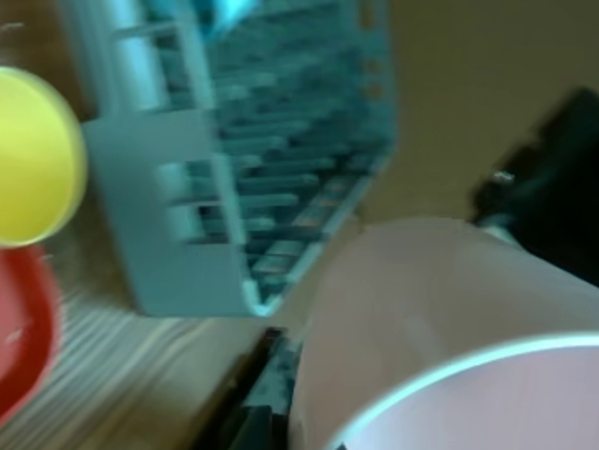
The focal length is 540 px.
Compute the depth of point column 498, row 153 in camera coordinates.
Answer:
approx. 78.2 centimeters
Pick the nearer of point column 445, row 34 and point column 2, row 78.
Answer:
point column 2, row 78
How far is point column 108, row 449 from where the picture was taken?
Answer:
approx. 39.3 centimeters
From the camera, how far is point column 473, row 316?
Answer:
approx. 7.4 centimeters
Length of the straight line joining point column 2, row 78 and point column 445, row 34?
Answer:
approx. 64.3 centimeters
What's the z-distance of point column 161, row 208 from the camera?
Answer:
approx. 37.9 centimeters
